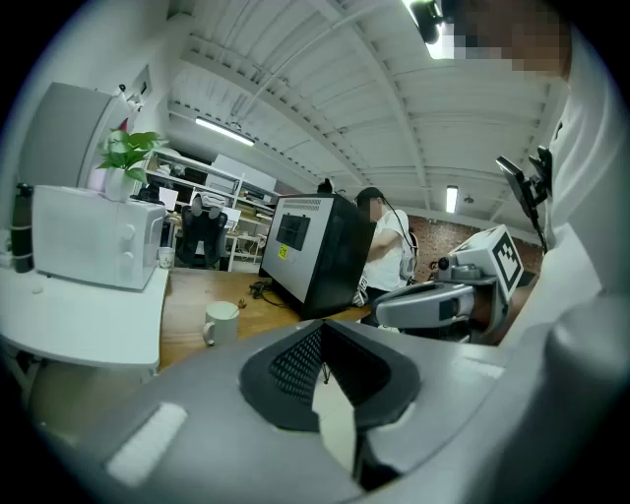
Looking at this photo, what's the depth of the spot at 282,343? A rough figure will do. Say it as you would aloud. Seven centimetres
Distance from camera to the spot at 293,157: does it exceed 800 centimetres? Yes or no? No
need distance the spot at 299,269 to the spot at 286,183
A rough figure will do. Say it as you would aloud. Four hundred forty-four centimetres
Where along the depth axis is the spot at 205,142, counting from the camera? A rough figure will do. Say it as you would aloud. Two hundred sixty-three centimetres
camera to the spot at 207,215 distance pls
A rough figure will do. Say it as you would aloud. One hundred thirty-five centimetres
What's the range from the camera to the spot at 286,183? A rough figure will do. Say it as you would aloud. Four hundred thirty-three centimetres
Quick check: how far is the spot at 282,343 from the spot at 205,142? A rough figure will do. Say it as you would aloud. Four hundred sixty-four centimetres
